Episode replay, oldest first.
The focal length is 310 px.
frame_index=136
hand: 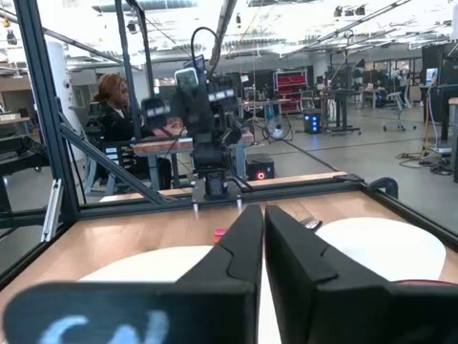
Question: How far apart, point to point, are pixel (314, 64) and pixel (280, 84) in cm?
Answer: about 61 centimeters

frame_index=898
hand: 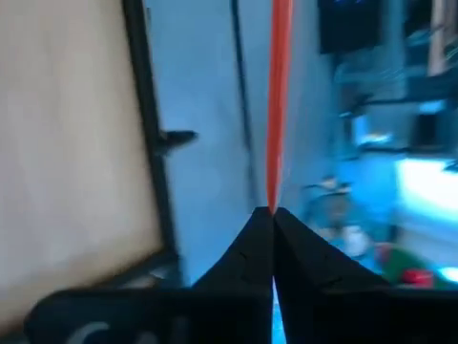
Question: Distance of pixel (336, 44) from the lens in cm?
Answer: about 238 centimeters

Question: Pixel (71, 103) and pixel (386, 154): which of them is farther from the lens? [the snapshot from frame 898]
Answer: pixel (386, 154)

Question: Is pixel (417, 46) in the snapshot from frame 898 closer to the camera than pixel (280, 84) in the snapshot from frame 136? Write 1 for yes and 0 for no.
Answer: 1

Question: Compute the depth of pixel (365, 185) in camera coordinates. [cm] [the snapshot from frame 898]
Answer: about 350 centimeters

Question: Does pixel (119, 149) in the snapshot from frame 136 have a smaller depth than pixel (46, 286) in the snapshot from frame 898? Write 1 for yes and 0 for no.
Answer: 0

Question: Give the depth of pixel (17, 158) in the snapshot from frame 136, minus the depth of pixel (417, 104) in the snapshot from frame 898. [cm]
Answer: -197 centimeters

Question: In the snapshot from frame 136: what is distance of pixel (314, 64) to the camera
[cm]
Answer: about 465 centimeters

